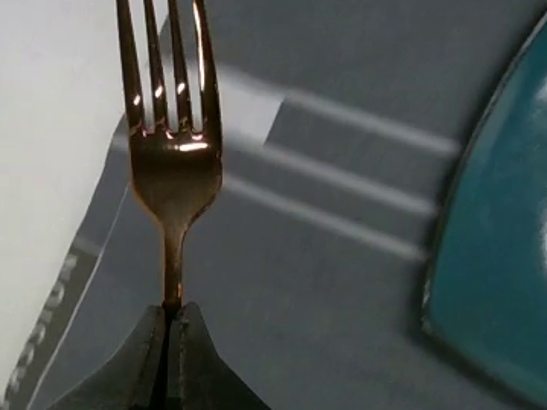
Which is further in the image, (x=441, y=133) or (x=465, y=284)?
(x=441, y=133)

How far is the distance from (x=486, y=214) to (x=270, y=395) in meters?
0.123

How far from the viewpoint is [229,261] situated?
0.959 feet

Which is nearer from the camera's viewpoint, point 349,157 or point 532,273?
point 532,273

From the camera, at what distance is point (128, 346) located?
11.1cm

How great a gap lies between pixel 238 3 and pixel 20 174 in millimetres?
158

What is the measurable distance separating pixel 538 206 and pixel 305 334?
0.364ft

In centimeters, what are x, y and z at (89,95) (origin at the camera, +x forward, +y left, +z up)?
(34.4, 10.7, 6.4)

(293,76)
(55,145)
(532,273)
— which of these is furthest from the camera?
(55,145)

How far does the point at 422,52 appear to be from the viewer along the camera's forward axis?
11.57 inches

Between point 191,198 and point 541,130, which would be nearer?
point 191,198

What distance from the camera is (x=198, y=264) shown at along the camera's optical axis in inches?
11.63

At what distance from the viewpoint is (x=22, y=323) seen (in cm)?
31.9

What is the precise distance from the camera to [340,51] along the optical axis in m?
0.304

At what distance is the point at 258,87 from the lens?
1.016 ft

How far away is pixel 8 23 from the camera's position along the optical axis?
374 millimetres

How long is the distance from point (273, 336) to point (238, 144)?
0.096 m

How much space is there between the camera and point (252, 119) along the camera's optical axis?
30.6 cm

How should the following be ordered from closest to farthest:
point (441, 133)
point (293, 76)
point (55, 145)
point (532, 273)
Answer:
point (532, 273) < point (441, 133) < point (293, 76) < point (55, 145)

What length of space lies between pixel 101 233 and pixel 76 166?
46mm

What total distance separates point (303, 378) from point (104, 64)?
0.687 feet

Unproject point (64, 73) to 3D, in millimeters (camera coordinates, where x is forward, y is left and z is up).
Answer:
(352, 125, 79)

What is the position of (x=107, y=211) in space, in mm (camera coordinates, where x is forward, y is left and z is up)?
(317, 90, -3)
